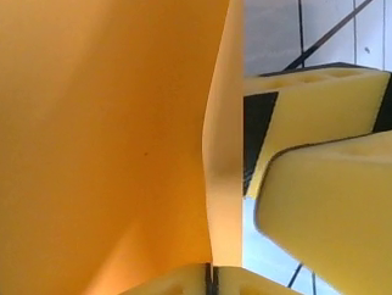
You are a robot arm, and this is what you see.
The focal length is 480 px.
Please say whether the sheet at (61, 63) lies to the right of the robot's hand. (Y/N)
N.

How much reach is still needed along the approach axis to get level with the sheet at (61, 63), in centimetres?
1.5

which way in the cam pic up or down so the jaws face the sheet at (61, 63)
up

